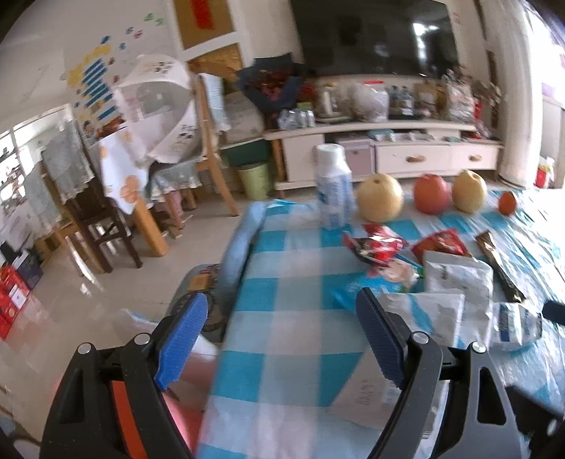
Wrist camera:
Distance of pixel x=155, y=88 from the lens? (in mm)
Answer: 869 millimetres
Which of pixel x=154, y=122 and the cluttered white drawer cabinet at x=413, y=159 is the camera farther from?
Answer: the cluttered white drawer cabinet at x=413, y=159
